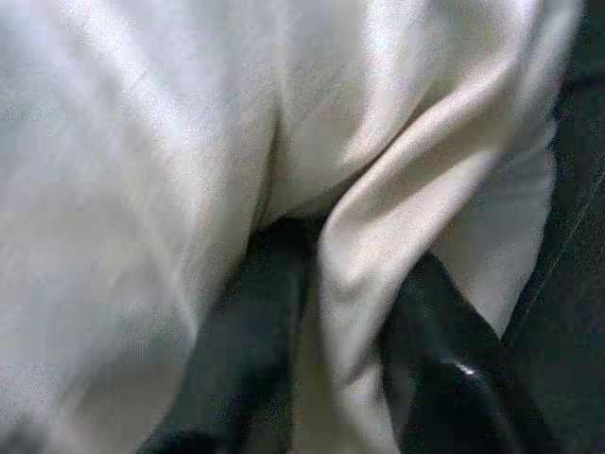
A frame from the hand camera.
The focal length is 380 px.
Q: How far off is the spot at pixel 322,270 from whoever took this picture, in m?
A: The camera is 0.073 m from the spot at pixel 322,270.
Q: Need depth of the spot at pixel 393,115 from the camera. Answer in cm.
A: That's 6.8 cm.
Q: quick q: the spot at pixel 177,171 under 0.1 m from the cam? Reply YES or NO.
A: YES
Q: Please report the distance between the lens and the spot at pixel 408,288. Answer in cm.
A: Maybe 6.6 cm.
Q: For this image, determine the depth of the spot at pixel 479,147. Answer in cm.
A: That's 7.2 cm.
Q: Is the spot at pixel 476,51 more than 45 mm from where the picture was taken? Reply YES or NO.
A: YES
